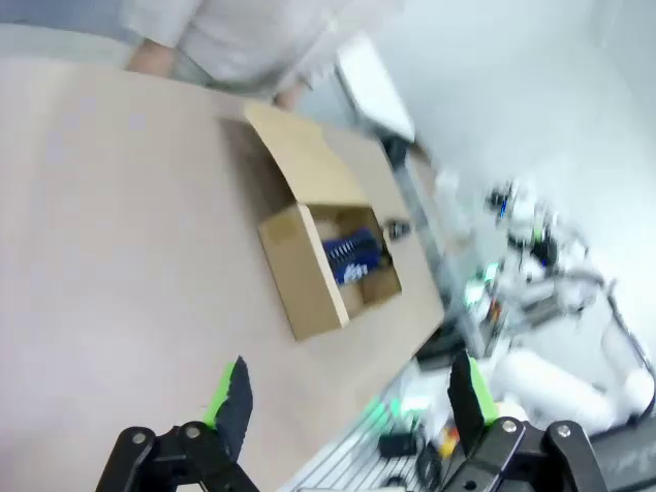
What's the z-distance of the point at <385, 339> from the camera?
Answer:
~0.8 m
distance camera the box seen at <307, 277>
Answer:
~0.5 m
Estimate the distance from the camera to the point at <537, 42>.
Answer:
~2.5 m
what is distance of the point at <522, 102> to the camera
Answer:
~2.8 m
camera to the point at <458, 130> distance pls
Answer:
~3.2 m
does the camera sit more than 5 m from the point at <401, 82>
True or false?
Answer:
False
